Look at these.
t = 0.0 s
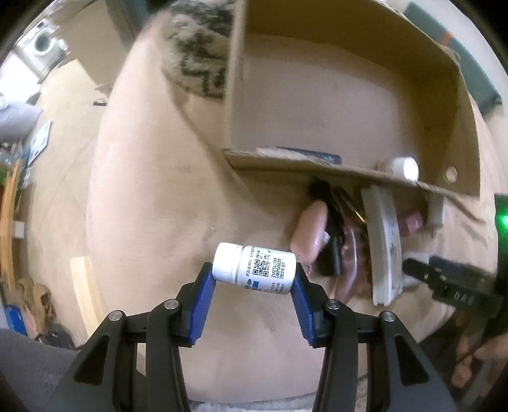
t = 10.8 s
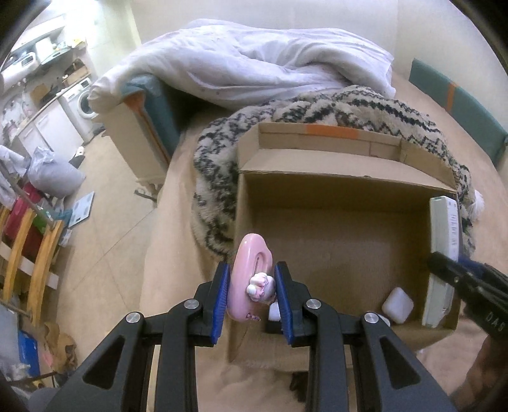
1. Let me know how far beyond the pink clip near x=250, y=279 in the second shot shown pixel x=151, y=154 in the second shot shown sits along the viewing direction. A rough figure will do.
25 inches
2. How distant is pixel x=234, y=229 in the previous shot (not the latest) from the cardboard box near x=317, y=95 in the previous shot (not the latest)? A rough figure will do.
7 inches
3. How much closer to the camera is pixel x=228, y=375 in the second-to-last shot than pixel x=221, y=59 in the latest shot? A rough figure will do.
8 inches
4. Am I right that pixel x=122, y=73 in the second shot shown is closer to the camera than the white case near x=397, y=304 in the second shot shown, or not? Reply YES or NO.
NO
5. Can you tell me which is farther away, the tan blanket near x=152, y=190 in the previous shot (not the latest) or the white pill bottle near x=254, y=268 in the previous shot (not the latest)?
the tan blanket
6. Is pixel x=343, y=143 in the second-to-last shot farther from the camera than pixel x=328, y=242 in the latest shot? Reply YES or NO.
NO
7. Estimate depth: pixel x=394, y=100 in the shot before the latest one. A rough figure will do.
7 inches
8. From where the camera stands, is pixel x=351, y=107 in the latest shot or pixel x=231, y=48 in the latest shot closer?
pixel x=351, y=107 in the latest shot
